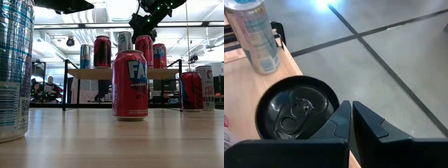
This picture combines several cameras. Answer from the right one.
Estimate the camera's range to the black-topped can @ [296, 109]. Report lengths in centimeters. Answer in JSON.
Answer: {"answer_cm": 10.4}
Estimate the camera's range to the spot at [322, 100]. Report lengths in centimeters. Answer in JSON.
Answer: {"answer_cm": 10.8}
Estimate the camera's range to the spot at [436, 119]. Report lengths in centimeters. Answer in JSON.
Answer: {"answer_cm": 141.6}
